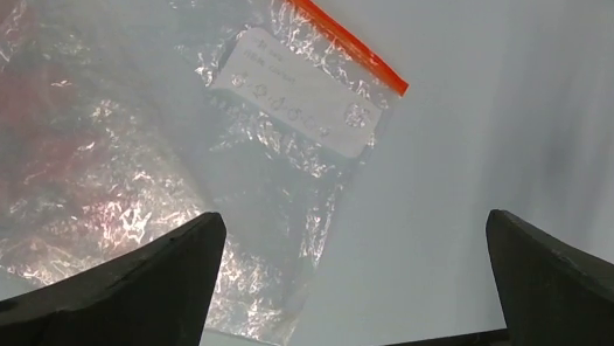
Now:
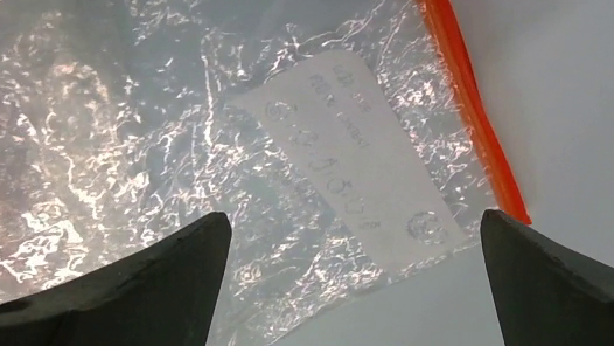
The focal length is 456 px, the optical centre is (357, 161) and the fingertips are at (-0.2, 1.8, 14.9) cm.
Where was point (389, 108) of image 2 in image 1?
[292, 52]
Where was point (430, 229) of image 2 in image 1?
[360, 115]
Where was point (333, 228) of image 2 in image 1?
[306, 144]
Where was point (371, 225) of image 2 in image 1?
[326, 131]
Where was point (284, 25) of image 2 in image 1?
[218, 29]
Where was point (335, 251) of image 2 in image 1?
[317, 159]
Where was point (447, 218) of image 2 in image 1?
[364, 102]
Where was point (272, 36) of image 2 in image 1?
[215, 38]
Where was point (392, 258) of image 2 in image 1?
[352, 147]
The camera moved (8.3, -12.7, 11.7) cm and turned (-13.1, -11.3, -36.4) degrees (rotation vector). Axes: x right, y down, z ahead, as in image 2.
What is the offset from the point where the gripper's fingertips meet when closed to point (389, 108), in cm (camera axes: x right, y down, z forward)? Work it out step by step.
Same point in image 1: (292, 52)
Lens distortion: small
Corrected for the turn = (292, 52) rotated by (13.1, 11.3, 36.4) degrees = (494, -52)
Disparity in y = -52 − 108 = -160 px
Pixels from centre = -52 − 161 = -213 px
Depth = (focal length × move down − pixels from centre × move ahead) ÷ disparity = (456 × (-12.7) − (-213) × 11.7) ÷ (-160) = (-5791.2 − (-2492.1)) ÷ (-160) = -3299.1 ÷ (-160) = 20.6 cm
Right of the camera = (x − centre x) × depth ÷ focal length = (389 − 357) × 20.6 ÷ 456 = 1.4 cm
Down from the camera = (y − centre y) × depth ÷ focal length = (108 − 161) × 20.6 ÷ 456 = -2.4 cm
From the fingertips = (right, down, depth) − fingertips = (1.4, -2.4, 20.6) − (-0.2, 1.8, 14.9) = (1.6, -4.2, 5.7) cm
Between the fingers? no
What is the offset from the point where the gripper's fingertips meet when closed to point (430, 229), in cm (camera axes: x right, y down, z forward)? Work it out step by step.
Same point in image 1: (360, 115)
Lens distortion: small
Corrected for the turn = (360, 115) rotated by (13.1, 11.3, 36.4) degrees = (511, 50)
Disparity in y = 50 − 229 = -179 px
Pixels from centre = 50 − 161 = -111 px
Depth = (focal length × move down − pixels from centre × move ahead) ÷ disparity = (456 × (-12.7) − (-111) × 11.7) ÷ (-179) = (-5791.2 − (-1298.7)) ÷ (-179) = -4492.5 ÷ (-179) = 25.1 cm
Right of the camera = (x − centre x) × depth ÷ focal length = (430 − 357) × 25.1 ÷ 456 = 4.0 cm
Down from the camera = (y − centre y) × depth ÷ focal length = (229 − 161) × 25.1 ÷ 456 = 3.7 cm
From the fingertips = (right, down, depth) − fingertips = (4.0, 3.7, 25.1) − (-0.2, 1.8, 14.9) = (4.2, 1.9, 10.2) cm
Between the fingers? no
